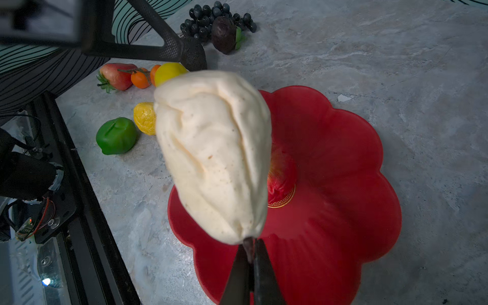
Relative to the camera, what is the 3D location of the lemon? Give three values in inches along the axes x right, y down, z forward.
(-7.1, -2.0, 11.4)
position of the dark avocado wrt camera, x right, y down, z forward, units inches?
(-4.5, -6.9, 13.5)
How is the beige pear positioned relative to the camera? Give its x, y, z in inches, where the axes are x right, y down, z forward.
(-0.6, 0.1, 2.9)
